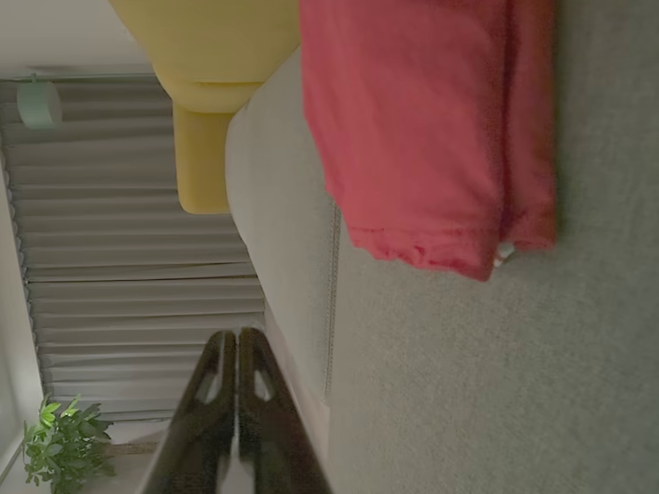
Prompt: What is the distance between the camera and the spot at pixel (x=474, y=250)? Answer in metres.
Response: 0.17 meters

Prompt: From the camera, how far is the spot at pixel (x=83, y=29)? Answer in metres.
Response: 1.96 meters

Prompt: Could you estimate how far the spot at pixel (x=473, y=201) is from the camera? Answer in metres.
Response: 0.17 meters

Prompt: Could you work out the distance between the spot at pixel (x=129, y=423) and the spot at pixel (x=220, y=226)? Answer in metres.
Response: 2.05 meters

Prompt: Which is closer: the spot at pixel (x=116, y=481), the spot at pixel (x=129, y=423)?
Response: the spot at pixel (x=116, y=481)

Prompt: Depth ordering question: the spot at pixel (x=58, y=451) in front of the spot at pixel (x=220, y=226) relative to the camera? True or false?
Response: true

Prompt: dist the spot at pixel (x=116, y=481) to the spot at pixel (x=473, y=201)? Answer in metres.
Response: 3.80 meters

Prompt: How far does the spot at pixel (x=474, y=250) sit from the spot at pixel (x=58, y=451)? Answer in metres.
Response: 3.64 meters

